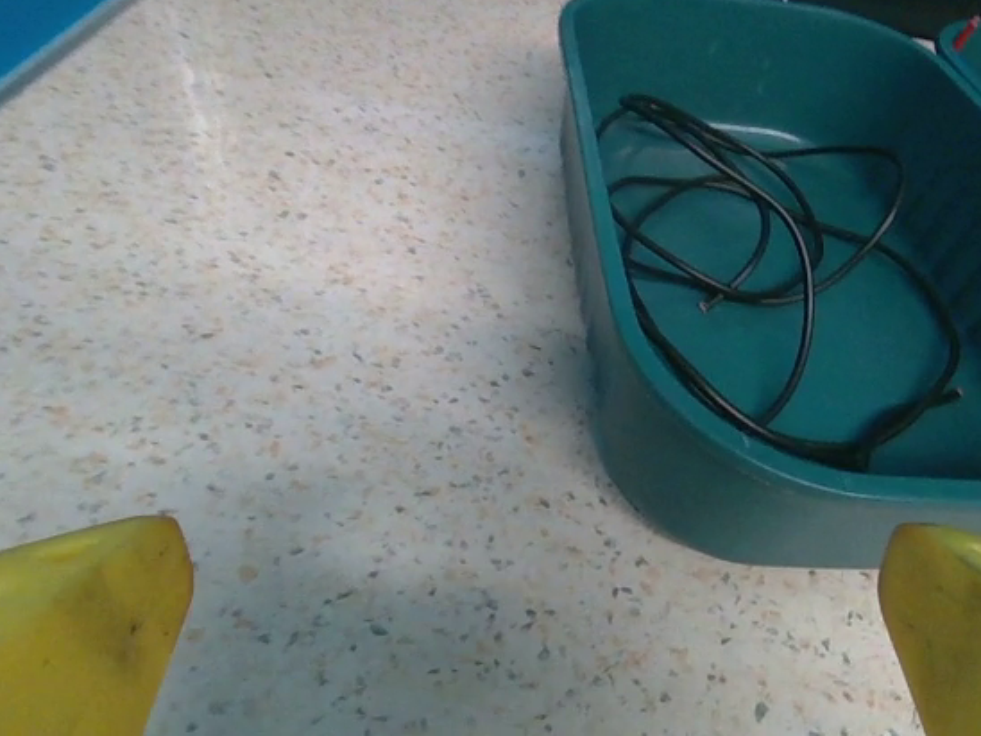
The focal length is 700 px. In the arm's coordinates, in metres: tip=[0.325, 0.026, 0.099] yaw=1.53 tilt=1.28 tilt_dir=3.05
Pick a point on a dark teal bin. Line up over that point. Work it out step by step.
Dark teal bin: pixel (666, 466)
Going straight down, the gripper lands: below the picture
Offset right in the picture ≈ 0.040 m
Offset up in the picture ≈ 0.050 m
Picture right, in the arm's axes = (cos(yaw), sin(yaw)) = (cos(1.53), sin(1.53)) = (0.041, 0.999)
Picture up, in the arm's axes = (-sin(yaw), cos(yaw)) = (-0.999, 0.041)
Move = offset right × picture right + offset up × picture up = 0.040 × (0.041, 0.999) + 0.050 × (-0.999, 0.041) = (-0.048, 0.042) m
Goal = tip + move = (0.325, 0.026) + (-0.048, 0.042) = (0.277, 0.068) m
Length of the move = √((-0.048)² + 0.042²) = 0.064 m
Lined up already (within 0.02 m)? 0.064 ≥ 0.02, so no
